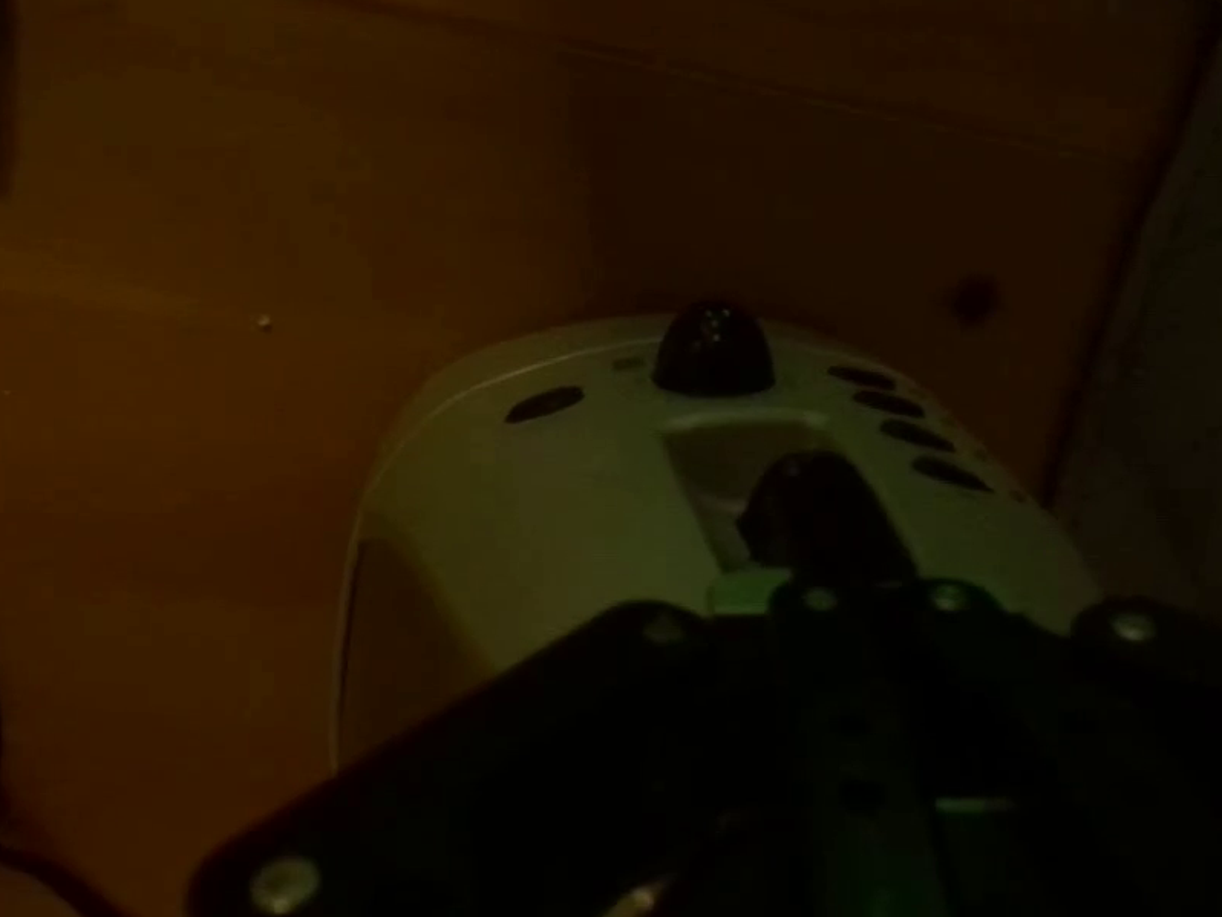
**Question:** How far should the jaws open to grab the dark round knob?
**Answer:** approximately 24 millimetres

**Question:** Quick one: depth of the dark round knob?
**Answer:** approximately 238 millimetres

